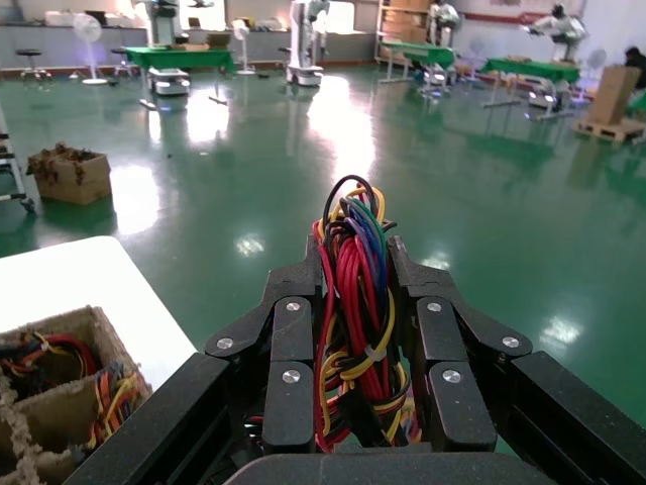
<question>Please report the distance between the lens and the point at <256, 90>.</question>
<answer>Approximately 6.59 m.</answer>
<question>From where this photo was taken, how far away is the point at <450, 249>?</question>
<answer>The camera is 2.90 m from the point at <450, 249>.</answer>
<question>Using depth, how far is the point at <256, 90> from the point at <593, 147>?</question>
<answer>My estimate is 4.64 m.</answer>
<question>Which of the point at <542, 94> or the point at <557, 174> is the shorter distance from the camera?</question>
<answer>It's the point at <557, 174>.</answer>
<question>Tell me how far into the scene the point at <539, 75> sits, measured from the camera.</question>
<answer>Roughly 6.78 m from the viewpoint.</answer>
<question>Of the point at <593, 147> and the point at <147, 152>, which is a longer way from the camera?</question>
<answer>The point at <593, 147>, I'd say.</answer>
